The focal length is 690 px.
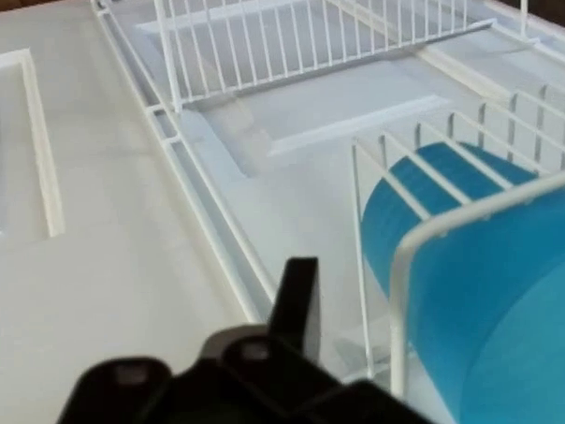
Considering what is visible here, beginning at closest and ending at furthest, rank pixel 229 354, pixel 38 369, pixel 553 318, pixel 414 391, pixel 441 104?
pixel 229 354, pixel 553 318, pixel 414 391, pixel 38 369, pixel 441 104

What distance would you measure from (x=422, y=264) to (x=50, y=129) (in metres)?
0.418

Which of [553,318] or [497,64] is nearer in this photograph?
[553,318]

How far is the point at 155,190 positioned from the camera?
0.438 m

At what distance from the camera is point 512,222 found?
17.2 cm

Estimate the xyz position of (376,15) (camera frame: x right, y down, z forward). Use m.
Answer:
(0.091, -0.189, 0.651)

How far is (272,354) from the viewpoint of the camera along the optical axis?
0.116 meters

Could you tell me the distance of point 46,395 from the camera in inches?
12.15

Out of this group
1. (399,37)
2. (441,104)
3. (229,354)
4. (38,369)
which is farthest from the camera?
(399,37)

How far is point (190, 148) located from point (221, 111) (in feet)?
0.321

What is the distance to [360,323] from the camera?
315 millimetres

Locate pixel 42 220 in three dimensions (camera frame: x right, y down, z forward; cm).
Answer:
(-14.0, 0.5, 43.2)

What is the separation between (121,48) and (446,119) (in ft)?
1.119

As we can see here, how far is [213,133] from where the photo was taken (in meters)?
0.500

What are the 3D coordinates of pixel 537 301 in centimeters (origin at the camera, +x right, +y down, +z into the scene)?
(6.3, 2.2, 16.3)

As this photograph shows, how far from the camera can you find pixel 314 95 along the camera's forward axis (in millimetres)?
532

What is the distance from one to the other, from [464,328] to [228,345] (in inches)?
2.93

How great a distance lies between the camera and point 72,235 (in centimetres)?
41.2

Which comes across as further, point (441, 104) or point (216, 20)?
point (216, 20)

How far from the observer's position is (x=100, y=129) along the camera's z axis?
20.64 inches

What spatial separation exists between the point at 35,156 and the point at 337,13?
1.069 feet

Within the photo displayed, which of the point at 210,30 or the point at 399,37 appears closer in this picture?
the point at 399,37

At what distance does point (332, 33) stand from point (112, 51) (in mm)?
204
